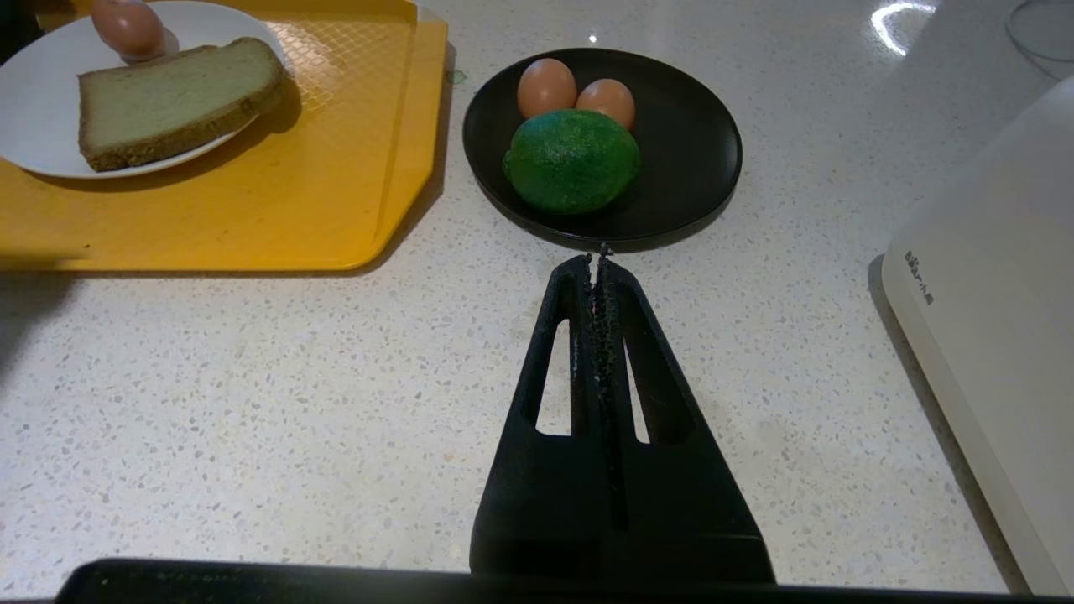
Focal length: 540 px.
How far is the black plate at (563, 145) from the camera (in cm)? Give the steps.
Physical size ≈ 19.8 cm
Endpoints: (464, 145), (741, 145)
Apparent size = 741 - 464 = 277 px
Depth = focal length · physical size / apparent size = 540 · 19.8 / 277 = 38.6 cm
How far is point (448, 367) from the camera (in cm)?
30.8
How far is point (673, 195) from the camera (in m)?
0.377
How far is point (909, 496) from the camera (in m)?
0.284
